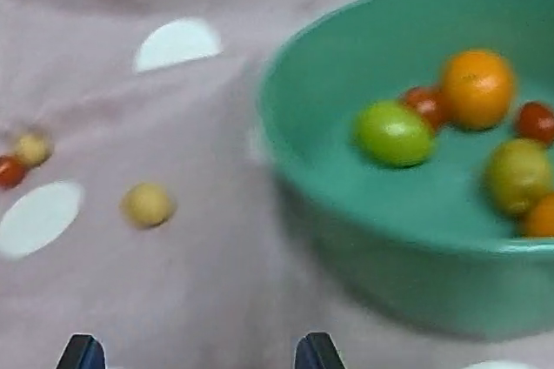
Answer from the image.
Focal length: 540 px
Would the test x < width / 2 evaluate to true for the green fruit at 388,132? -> no
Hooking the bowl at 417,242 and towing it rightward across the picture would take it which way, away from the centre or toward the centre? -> away from the centre
